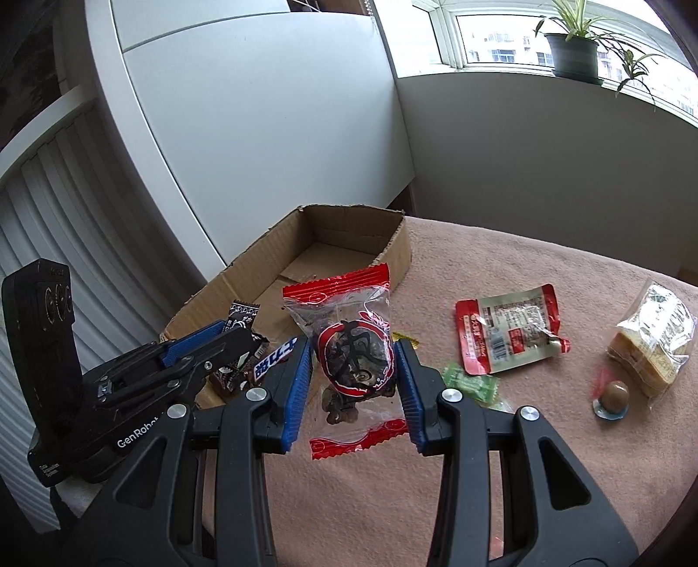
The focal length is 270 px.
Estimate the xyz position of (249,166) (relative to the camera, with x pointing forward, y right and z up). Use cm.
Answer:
(35.5, -15.0, 16.2)

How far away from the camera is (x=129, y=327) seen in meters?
0.35

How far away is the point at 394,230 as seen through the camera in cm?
29.0

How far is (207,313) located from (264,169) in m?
0.23

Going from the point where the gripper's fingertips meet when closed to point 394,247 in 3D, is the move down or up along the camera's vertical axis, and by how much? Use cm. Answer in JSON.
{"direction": "up", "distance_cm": 6.2}

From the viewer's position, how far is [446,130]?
0.61 m

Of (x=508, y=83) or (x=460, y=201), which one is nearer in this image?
(x=508, y=83)

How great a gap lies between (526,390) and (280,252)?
1.046 feet

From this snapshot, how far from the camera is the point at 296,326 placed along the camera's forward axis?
27.8 centimetres

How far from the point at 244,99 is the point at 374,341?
387 millimetres

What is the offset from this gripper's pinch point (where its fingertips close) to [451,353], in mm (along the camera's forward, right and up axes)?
(82, 85, -29)

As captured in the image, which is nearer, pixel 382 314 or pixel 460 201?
pixel 382 314

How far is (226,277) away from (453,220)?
717 millimetres

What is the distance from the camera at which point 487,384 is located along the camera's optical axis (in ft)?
0.58

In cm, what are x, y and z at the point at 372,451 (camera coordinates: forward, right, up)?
(16.4, 1.6, -12.7)

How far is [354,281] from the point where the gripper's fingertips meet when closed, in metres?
0.03

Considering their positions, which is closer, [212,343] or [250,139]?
[212,343]

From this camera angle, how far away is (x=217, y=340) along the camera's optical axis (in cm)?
13.9

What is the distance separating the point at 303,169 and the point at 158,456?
18.18 inches

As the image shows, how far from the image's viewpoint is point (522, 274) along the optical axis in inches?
9.57

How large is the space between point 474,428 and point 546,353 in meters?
0.17

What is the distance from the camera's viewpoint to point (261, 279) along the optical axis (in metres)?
0.33

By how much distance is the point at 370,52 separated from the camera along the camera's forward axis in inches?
19.20

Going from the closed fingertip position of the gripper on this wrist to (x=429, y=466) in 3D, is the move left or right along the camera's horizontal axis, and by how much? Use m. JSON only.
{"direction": "right", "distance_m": 0.053}

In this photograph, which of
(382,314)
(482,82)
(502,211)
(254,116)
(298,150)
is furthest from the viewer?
(502,211)

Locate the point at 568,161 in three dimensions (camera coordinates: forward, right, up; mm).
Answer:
(455, 538, 283)

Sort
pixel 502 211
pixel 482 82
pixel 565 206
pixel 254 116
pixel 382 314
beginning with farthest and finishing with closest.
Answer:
pixel 502 211 → pixel 565 206 → pixel 482 82 → pixel 254 116 → pixel 382 314
